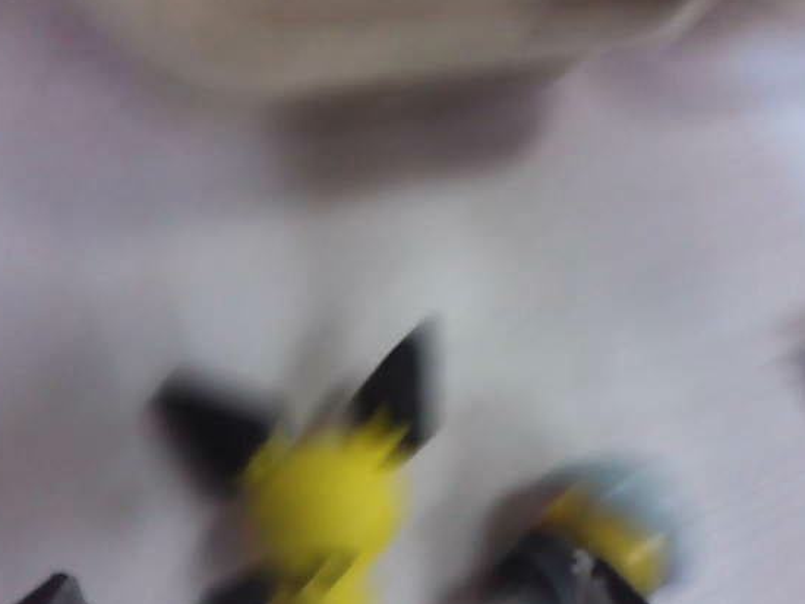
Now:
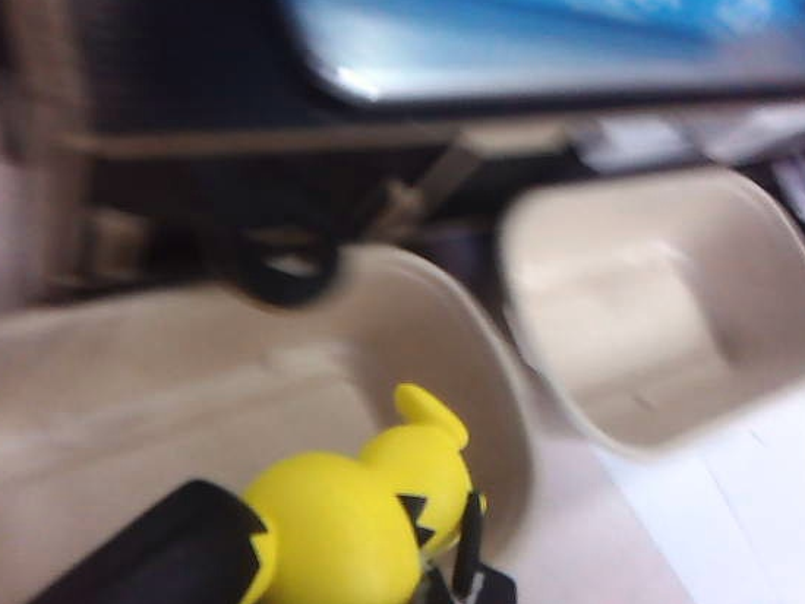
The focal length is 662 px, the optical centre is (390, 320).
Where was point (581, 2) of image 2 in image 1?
out of view
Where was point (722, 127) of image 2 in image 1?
out of view
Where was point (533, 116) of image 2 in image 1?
out of view
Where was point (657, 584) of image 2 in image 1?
[782, 202]
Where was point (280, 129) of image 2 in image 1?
out of view
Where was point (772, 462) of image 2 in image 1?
out of view
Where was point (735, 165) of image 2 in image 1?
out of view
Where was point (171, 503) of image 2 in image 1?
on the gripper
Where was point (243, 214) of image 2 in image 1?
out of view
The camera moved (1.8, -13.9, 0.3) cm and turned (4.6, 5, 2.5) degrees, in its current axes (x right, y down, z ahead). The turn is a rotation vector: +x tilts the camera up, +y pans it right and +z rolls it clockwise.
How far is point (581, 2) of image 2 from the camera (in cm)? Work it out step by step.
Same point in image 1: out of view, so can't triangulate
Estimated depth ≈ 18.4 cm
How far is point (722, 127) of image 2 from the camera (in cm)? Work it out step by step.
Same point in image 1: out of view, so can't triangulate
Estimated depth ≈ 28.7 cm
